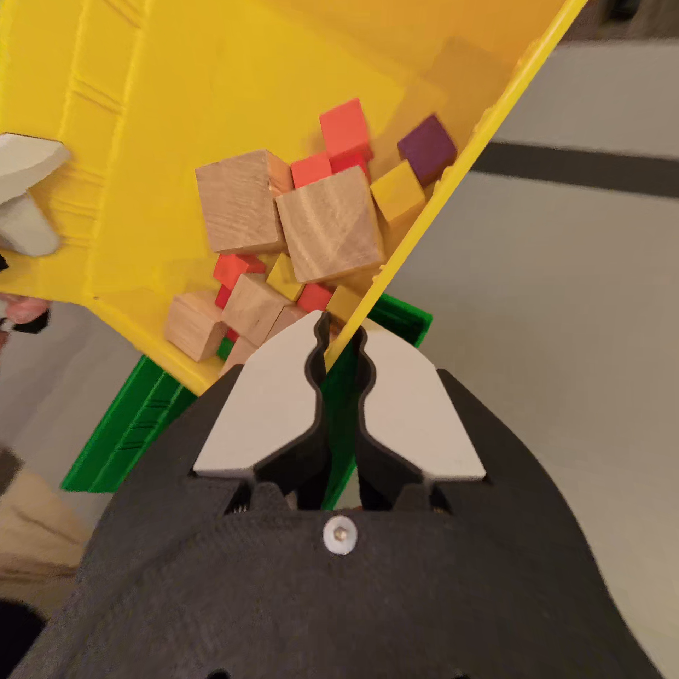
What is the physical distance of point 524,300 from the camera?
0.279 meters

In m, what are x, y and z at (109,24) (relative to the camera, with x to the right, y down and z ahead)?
(-0.124, -0.170, 0.154)

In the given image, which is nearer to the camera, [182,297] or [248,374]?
[248,374]

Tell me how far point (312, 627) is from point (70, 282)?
0.870 feet

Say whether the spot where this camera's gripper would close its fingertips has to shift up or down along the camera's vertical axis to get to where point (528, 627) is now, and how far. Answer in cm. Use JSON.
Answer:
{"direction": "down", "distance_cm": 5.0}

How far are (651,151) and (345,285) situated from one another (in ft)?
1.162

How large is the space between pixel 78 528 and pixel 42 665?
1.768ft

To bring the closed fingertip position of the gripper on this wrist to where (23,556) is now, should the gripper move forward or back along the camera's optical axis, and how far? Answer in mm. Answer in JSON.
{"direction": "forward", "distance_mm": 247}

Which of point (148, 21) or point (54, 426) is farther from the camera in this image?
point (54, 426)

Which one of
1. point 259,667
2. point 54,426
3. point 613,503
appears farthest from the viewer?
point 54,426

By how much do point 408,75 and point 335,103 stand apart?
44 mm

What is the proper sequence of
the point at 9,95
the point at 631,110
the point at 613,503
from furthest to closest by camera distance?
1. the point at 631,110
2. the point at 613,503
3. the point at 9,95

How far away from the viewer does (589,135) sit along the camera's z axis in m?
0.302

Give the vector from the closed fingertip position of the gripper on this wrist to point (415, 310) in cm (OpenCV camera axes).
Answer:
(5.4, -1.1, 6.3)

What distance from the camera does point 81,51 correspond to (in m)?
0.152

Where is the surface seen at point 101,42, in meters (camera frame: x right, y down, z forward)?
(-0.130, -0.162, 0.155)

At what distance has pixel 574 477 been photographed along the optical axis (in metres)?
0.233

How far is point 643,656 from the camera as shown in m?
0.041

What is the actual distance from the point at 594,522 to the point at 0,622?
63.0cm

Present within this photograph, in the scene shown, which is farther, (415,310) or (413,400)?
(415,310)

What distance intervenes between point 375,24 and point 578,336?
27.9cm

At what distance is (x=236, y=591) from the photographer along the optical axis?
0.043m

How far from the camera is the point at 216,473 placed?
0.062 m

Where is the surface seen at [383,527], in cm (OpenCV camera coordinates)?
(0.8, 3.3, 5.1)

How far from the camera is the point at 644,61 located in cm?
30.6

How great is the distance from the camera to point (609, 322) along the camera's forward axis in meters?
0.254

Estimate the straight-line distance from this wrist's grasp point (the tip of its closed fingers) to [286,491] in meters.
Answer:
0.087
